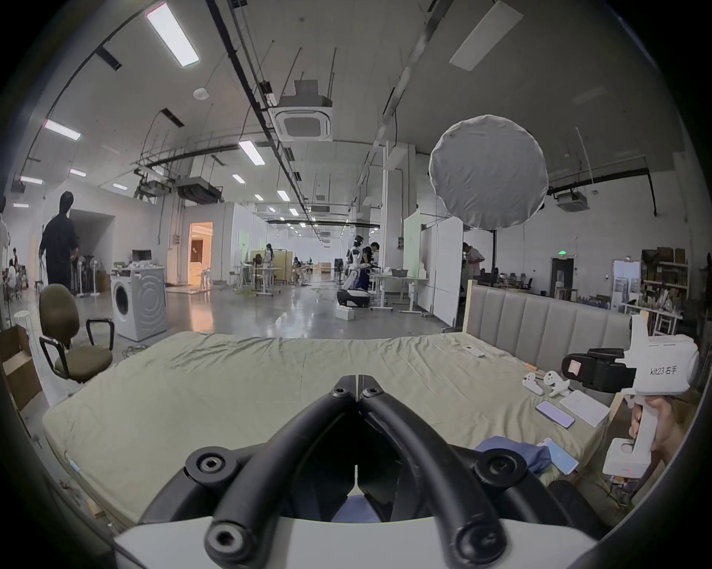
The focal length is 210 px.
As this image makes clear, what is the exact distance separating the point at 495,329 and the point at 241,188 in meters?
8.708

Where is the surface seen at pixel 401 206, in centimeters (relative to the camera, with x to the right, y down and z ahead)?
(140.3, -248.9, 623.1)

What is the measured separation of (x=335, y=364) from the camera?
0.910 metres

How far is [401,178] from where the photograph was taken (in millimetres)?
6165

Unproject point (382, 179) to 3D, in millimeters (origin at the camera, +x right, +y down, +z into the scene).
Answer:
(953, -3840, 7026)

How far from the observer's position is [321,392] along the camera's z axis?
2.214ft

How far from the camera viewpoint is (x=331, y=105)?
2.566 metres

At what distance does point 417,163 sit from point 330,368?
25.114 feet

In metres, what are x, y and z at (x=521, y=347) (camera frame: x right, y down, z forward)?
(0.878, 0.330, 0.864)

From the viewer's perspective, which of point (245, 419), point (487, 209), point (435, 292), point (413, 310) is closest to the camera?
point (245, 419)

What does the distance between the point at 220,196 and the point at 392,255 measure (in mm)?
6414

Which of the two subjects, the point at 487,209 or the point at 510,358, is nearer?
the point at 510,358

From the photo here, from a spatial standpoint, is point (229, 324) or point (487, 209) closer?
point (487, 209)

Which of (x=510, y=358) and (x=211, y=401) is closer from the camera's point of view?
(x=211, y=401)

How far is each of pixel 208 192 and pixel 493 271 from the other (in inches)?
304.49

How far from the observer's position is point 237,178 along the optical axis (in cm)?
644.8

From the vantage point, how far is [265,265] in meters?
6.123

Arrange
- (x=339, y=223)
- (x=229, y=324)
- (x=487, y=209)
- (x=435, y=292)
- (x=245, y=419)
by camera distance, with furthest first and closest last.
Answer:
(x=339, y=223)
(x=435, y=292)
(x=229, y=324)
(x=487, y=209)
(x=245, y=419)

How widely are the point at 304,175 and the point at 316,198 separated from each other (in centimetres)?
114.5

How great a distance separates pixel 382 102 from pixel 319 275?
592.1 cm

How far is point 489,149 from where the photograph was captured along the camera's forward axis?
0.956 m

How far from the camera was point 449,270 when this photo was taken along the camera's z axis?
3192mm

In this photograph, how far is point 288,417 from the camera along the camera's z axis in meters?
0.520
